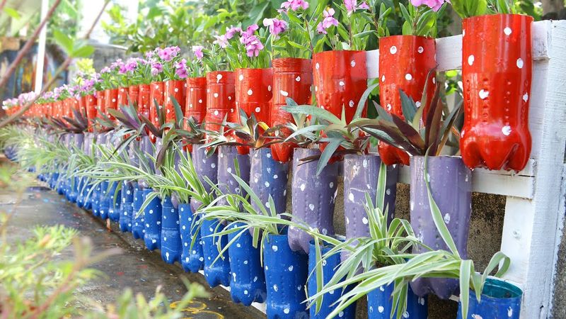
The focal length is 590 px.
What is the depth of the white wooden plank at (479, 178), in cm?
125.4
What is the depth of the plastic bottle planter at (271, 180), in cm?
187.1
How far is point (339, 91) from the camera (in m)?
1.58
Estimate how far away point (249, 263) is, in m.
1.90
